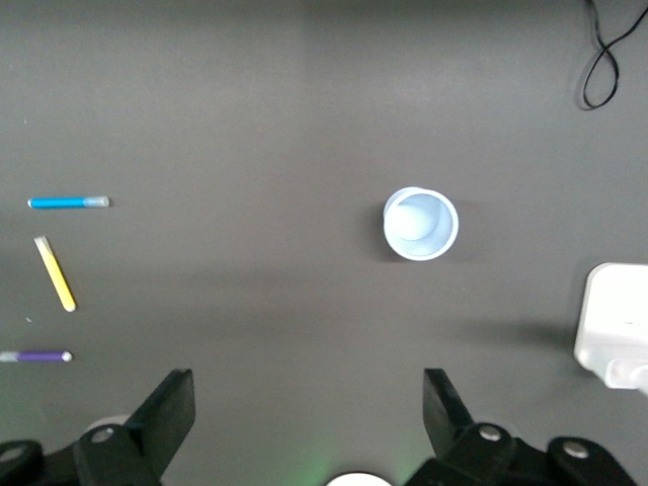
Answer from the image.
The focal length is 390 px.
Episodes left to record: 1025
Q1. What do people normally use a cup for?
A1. A cup is normally used for holding drinks.

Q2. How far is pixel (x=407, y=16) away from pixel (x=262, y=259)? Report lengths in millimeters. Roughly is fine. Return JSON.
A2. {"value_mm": 404}

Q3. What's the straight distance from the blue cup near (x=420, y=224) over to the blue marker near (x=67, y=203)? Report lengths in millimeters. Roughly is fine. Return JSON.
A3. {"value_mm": 555}

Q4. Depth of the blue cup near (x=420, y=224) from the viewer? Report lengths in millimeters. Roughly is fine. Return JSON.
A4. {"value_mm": 564}

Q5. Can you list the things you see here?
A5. There are three markers, a cup, a black cable, a white plastic object, a white round object at the bottom edge and black gripper parts on a grey surface.

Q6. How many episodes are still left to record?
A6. 1025 episodes

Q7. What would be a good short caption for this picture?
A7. Robot grippers over a grey tabletop

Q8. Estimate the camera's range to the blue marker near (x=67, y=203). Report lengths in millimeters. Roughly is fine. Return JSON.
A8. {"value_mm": 622}

